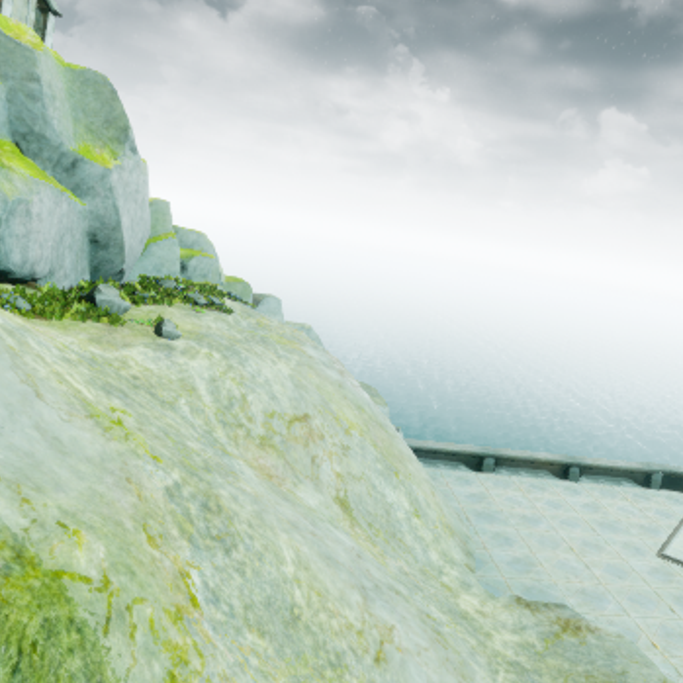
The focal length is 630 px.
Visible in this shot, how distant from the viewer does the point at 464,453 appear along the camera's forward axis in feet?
83.3

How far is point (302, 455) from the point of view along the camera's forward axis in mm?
15840

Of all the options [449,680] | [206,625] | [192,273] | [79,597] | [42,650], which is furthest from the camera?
[192,273]

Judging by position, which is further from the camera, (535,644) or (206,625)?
(535,644)

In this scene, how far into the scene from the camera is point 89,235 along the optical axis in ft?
64.0

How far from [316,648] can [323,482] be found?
612 centimetres

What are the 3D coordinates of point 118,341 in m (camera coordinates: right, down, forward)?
(-5.19, -0.11, 15.31)

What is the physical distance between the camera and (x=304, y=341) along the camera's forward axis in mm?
22452

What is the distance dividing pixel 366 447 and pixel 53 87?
45.8ft

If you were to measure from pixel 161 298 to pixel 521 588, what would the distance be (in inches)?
523

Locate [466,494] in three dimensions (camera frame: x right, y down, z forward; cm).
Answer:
(464, 538, 2331)

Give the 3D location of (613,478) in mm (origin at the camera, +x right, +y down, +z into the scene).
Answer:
(11447, 5581, 26291)

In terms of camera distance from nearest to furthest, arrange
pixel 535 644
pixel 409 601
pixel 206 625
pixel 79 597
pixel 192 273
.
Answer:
pixel 79 597, pixel 206 625, pixel 409 601, pixel 535 644, pixel 192 273

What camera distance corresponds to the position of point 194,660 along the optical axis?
7404 millimetres

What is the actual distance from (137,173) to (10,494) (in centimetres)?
1596

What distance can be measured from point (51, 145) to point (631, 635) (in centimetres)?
2039

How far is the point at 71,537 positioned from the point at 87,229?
14420 millimetres

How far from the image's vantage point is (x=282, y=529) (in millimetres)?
11308

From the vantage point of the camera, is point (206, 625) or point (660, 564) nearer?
point (206, 625)

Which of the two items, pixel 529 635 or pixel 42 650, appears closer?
pixel 42 650

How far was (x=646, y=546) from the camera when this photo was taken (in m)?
20.9

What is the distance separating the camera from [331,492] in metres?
15.9

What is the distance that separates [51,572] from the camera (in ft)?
21.2
